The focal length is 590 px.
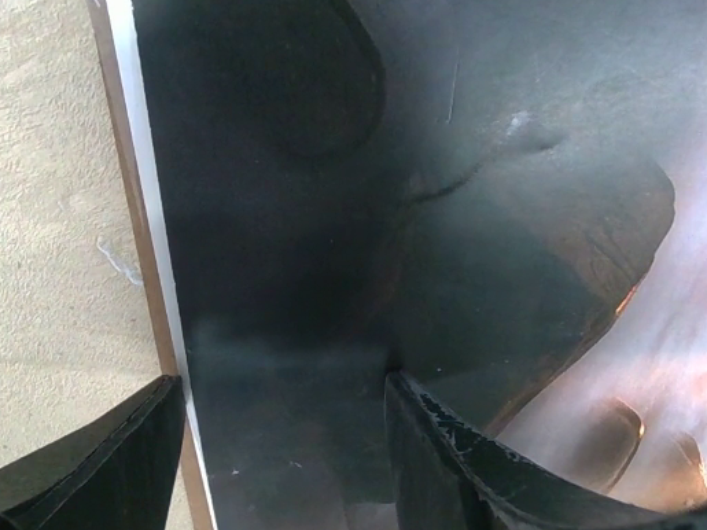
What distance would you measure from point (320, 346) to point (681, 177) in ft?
0.280

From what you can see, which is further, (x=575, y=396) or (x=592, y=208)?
(x=575, y=396)

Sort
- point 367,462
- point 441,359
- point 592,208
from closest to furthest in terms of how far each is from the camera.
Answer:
point 592,208, point 441,359, point 367,462

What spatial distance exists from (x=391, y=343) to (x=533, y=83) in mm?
66

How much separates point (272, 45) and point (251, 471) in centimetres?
12.0

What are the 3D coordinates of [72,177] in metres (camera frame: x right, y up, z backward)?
(-0.060, 0.019, -0.122)

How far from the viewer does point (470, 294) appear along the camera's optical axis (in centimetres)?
13.6

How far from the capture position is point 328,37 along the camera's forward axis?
0.106m

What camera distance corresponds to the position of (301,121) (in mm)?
114

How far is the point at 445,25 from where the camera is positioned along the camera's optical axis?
0.104 metres

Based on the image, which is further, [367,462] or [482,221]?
[367,462]

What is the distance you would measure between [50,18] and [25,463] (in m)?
0.078

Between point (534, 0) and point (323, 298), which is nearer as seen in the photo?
point (534, 0)

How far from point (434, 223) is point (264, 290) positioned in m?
0.042

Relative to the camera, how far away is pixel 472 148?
0.117 m

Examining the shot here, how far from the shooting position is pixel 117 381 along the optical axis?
15.5cm

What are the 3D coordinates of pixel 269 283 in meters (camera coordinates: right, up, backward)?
(-0.019, -0.004, -0.135)

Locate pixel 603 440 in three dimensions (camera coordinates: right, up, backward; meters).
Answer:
(0.067, -0.047, -0.161)

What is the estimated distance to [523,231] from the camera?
127 millimetres

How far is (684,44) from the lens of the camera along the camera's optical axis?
0.349 ft

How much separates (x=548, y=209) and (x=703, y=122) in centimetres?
3.1

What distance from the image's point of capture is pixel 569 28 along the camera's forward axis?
10.5 cm

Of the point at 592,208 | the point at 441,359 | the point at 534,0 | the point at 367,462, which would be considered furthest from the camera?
the point at 367,462
